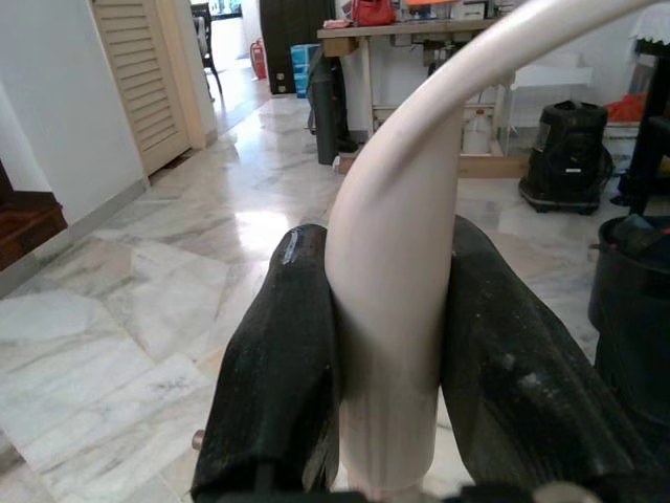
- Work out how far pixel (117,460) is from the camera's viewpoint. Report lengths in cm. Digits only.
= 94.9
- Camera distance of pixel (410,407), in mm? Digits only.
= 79
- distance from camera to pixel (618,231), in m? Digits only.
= 1.144
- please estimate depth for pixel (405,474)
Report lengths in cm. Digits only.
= 9.1
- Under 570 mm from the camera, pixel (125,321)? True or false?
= False
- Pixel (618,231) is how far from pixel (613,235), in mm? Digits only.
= 18
